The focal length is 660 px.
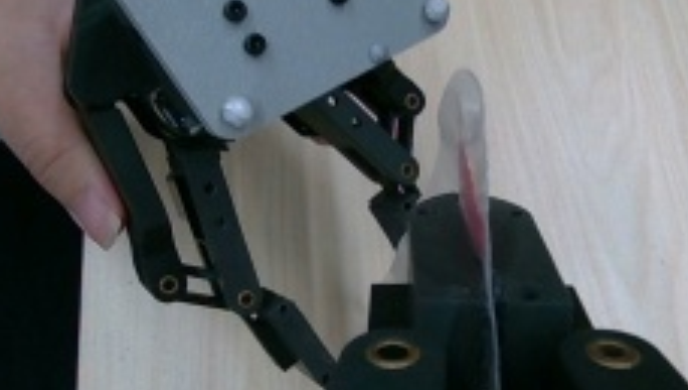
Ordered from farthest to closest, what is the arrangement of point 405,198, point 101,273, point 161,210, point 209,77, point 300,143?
1. point 300,143
2. point 101,273
3. point 405,198
4. point 161,210
5. point 209,77

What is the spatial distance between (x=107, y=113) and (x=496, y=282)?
0.406ft

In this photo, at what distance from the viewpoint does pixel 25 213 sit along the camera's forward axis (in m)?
0.355

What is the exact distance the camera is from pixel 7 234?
13.76 inches

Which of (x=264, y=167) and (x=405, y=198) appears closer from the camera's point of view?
(x=405, y=198)

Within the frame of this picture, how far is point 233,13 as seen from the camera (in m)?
0.135

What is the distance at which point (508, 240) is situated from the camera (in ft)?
0.311

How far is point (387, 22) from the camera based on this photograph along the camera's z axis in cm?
15.0

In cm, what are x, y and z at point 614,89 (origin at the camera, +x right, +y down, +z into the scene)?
(13.4, -5.2, 31.4)

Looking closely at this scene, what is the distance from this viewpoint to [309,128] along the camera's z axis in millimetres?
205

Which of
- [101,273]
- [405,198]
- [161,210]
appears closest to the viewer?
[161,210]

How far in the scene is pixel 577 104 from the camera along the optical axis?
31.1cm

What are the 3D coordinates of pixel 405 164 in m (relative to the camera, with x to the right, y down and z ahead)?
(0.020, -0.010, 0.208)

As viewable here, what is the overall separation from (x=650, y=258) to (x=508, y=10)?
142 mm

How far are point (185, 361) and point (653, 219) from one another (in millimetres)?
214

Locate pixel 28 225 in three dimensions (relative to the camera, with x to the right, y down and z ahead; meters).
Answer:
(-0.161, 0.016, 0.352)

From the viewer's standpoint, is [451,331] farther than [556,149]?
No

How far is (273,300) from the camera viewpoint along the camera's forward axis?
0.637ft

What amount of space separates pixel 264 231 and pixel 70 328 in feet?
0.400

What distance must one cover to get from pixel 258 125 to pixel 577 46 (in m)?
0.236

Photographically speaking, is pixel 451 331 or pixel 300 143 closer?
pixel 451 331

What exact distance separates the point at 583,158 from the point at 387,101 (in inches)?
5.43

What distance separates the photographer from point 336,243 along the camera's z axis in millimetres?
286
